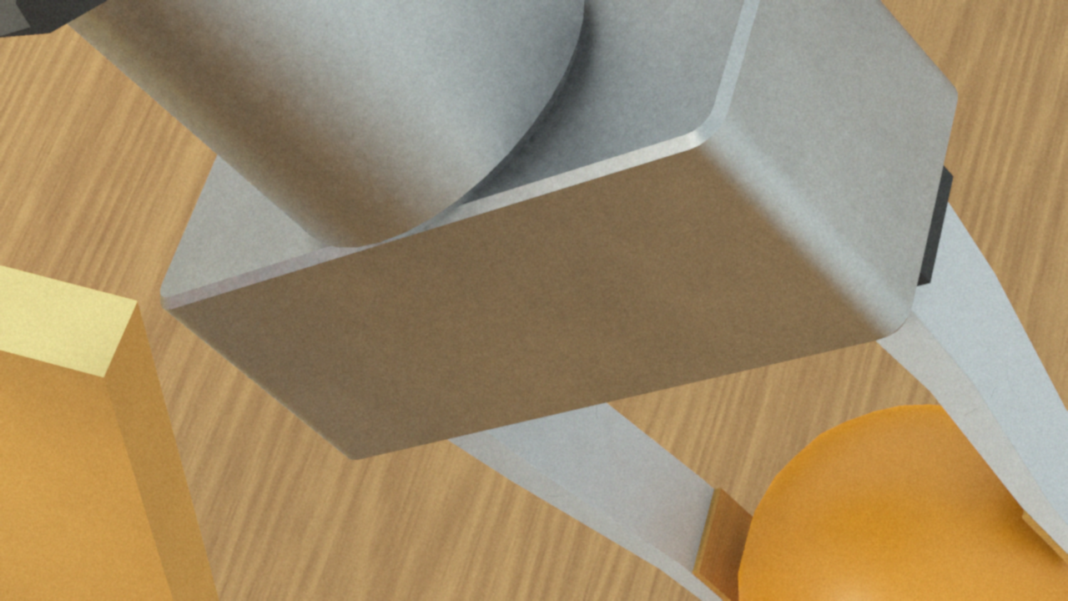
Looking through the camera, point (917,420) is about 0.50 metres away.
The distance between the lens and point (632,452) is 0.52 metres.
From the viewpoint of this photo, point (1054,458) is 0.46 metres away.
